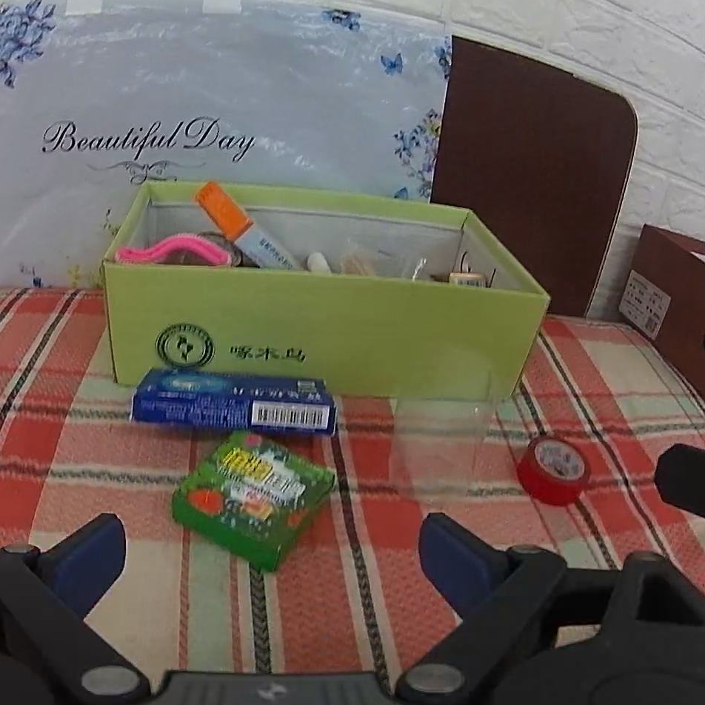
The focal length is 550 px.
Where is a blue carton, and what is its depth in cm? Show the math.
Location: (233, 402)
Opposite edges: (133, 394), (334, 411)
Apparent size = sqrt((334 - 133)^2 + (411 - 394)^2) = 202 px
Real size ≈ 10.7 cm
Distance from the camera = focal length * real size / apparent size = 550 * 10.7 / 202 = 29.1 cm
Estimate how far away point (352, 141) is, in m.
0.41
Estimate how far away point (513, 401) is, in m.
0.37
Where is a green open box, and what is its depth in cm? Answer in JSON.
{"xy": [317, 338], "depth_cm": 32.7}
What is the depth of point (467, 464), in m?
0.31
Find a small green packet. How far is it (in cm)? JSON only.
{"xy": [254, 497], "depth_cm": 25.6}
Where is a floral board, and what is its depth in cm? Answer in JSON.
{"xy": [161, 138], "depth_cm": 39.6}
